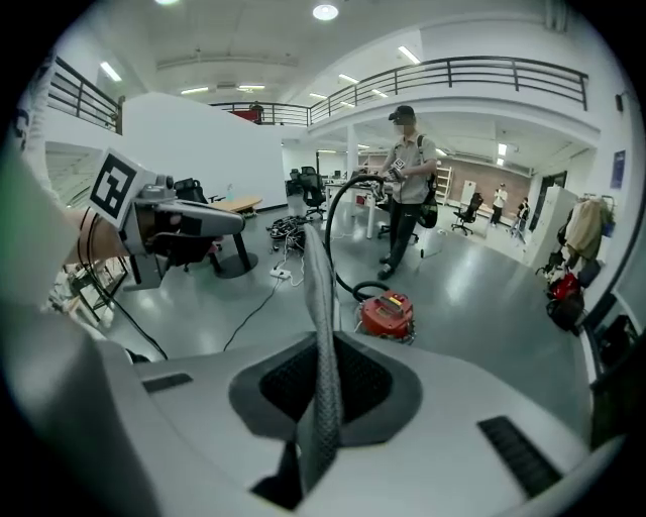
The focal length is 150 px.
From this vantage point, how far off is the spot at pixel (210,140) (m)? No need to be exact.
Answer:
2.5 m
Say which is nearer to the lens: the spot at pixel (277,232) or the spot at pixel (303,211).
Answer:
the spot at pixel (277,232)
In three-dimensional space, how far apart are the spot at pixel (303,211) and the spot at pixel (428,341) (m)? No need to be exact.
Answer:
3.8 m
